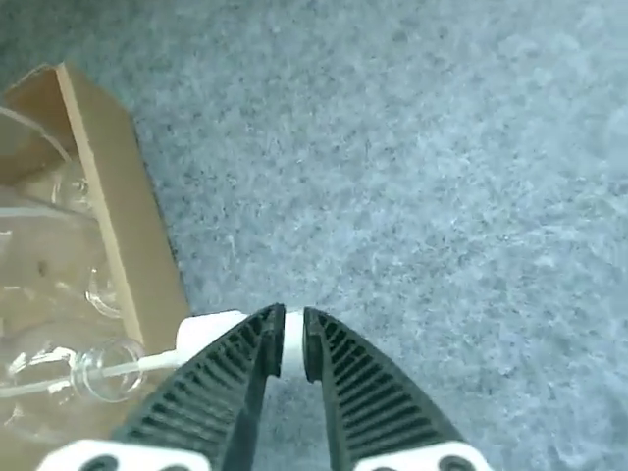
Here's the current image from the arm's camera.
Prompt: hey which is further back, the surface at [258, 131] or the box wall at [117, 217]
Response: The farther one is the surface at [258, 131].

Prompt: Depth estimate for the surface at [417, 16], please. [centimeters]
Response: About 19.5 centimeters.

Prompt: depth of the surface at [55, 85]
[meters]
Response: The camera is 0.197 meters from the surface at [55, 85].

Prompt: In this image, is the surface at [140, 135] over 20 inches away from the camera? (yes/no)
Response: No.

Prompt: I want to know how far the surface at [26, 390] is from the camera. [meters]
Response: That's 0.137 meters.

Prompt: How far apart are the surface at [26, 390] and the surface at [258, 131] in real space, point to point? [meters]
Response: Close to 0.132 meters.

